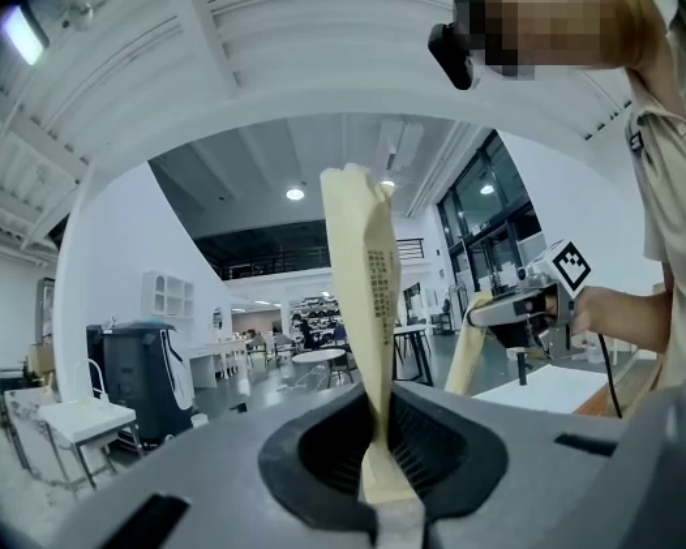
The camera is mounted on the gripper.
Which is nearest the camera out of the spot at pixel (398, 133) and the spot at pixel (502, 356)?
spot at pixel (502, 356)
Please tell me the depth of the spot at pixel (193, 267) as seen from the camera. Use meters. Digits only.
3.6
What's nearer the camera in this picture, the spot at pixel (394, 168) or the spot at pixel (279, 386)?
spot at pixel (279, 386)
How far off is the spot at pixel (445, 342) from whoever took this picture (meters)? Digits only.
4.7
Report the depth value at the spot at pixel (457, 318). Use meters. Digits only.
5.5
